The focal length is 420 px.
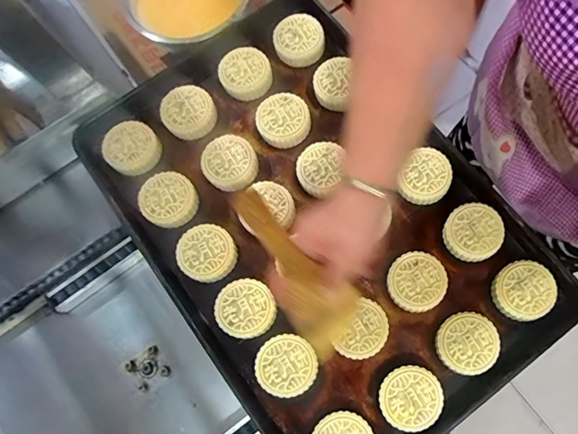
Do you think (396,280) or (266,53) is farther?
(266,53)

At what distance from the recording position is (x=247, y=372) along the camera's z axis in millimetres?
501

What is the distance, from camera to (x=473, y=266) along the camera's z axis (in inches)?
19.64

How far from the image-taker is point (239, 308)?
506 millimetres

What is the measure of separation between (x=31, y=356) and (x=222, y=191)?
33.6 cm

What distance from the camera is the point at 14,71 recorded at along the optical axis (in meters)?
0.777

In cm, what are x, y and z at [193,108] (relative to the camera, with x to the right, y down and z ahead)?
(-12.6, -14.4, 61.0)

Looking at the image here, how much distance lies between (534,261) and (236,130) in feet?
1.424

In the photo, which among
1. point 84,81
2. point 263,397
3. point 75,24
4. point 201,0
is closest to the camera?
point 263,397

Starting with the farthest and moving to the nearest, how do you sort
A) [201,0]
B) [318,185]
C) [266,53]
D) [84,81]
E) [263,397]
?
[201,0]
[84,81]
[266,53]
[318,185]
[263,397]

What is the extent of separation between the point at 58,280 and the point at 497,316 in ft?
1.872

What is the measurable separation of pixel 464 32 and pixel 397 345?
0.338 meters

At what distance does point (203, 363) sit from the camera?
0.549 metres

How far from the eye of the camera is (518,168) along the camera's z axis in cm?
59.9

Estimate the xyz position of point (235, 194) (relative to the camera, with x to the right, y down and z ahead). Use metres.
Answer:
(-0.069, -0.028, 0.593)

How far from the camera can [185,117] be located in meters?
0.609

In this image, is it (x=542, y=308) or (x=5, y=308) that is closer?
(x=542, y=308)

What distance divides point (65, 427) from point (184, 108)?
0.444 metres

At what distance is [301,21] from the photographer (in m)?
0.635

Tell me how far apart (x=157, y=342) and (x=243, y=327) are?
0.141m

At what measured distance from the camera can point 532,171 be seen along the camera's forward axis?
23.30 inches

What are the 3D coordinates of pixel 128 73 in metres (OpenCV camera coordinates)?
(-0.305, -0.272, 0.896)

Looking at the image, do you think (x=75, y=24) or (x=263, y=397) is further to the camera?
(x=75, y=24)
